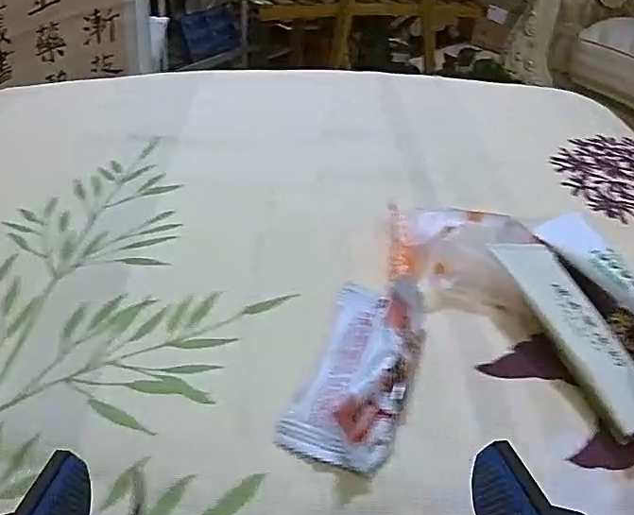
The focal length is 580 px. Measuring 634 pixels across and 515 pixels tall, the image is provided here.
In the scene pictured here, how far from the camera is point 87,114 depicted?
1.127 feet

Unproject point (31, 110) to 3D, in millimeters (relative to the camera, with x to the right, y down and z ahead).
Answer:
(-192, -104, 353)

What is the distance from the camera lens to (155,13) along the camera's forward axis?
1187 mm

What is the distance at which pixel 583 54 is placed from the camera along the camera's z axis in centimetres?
138.7

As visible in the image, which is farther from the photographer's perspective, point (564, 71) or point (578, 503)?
point (564, 71)

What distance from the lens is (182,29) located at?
1320 millimetres

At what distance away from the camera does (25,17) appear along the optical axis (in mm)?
808

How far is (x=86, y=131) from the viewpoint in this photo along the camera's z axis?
12.75 inches

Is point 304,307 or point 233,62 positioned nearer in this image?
point 304,307

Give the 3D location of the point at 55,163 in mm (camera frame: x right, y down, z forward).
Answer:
(-142, -53, 292)

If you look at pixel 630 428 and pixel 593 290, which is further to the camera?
pixel 593 290

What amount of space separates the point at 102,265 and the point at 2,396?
73mm

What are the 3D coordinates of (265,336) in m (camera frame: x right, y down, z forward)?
(-0.018, 0.027, 0.199)

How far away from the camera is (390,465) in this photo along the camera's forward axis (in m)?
0.16

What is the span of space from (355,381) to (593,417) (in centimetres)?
8.4

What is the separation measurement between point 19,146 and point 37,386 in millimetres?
195

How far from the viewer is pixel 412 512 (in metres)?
0.15

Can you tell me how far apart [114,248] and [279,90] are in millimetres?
188

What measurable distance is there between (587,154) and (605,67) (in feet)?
4.16

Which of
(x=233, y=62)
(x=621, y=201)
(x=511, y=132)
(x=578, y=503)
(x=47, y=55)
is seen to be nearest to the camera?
(x=578, y=503)

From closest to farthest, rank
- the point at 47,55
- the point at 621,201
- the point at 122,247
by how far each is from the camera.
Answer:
the point at 122,247 → the point at 621,201 → the point at 47,55

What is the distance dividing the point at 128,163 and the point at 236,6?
1.24m

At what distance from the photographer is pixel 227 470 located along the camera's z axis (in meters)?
0.15
